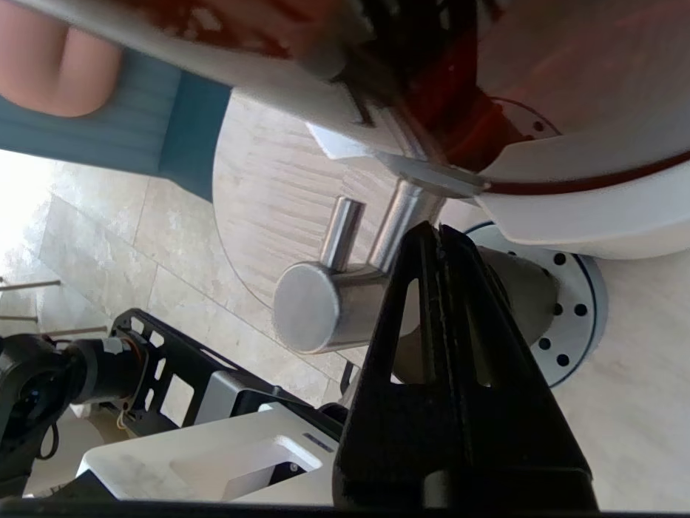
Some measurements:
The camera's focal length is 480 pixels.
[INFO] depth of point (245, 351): 67 in
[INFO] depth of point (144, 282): 82 in
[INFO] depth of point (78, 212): 96 in
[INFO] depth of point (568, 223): 5 in
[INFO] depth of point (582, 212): 5 in
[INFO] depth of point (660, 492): 11 in
